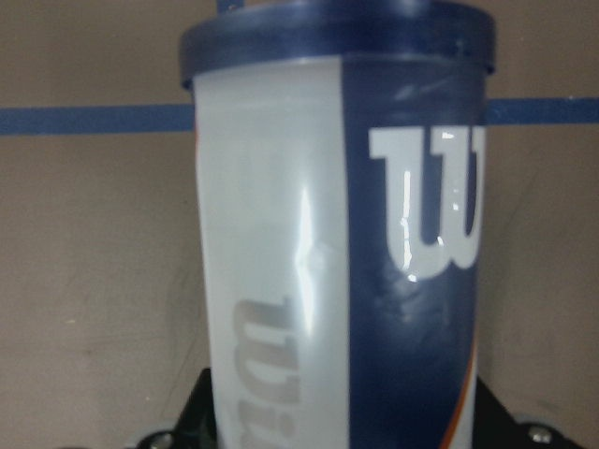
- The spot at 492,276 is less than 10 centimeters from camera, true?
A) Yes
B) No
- B
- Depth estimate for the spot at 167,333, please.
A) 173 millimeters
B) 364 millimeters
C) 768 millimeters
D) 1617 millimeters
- A
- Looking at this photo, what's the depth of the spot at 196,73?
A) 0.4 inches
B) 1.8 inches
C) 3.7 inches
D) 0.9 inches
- C
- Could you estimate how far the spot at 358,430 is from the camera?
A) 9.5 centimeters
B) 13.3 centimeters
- A
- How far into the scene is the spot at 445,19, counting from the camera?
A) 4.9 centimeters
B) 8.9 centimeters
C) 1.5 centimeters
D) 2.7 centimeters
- B
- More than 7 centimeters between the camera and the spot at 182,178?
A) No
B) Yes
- B
